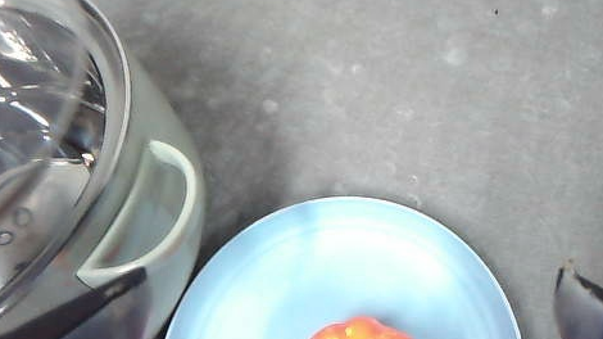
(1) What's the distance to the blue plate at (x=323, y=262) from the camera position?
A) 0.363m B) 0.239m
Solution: A
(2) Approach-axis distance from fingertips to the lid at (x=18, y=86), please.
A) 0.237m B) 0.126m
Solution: A
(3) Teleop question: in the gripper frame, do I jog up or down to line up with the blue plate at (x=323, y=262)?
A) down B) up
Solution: A
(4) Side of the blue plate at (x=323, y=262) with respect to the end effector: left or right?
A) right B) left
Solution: B
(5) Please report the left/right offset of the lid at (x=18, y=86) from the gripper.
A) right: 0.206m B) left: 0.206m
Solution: B
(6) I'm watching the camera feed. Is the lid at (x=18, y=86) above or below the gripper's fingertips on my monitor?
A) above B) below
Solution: A
